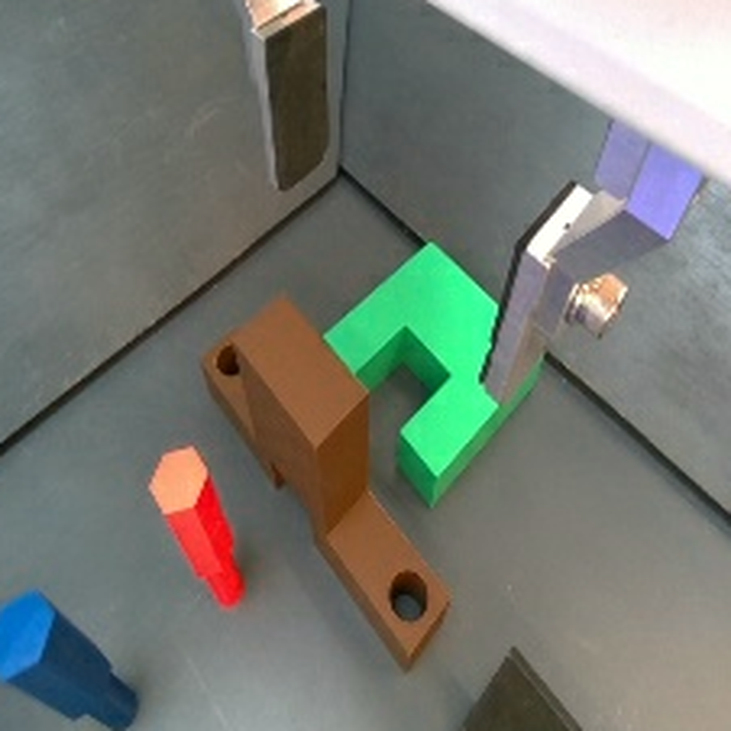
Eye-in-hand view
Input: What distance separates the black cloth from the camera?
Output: I don't see the black cloth anywhere in the frame.
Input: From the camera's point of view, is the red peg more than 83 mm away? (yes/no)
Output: Yes
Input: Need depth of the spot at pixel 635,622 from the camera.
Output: Approx. 276 mm
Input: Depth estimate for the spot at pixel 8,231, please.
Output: Approx. 302 mm
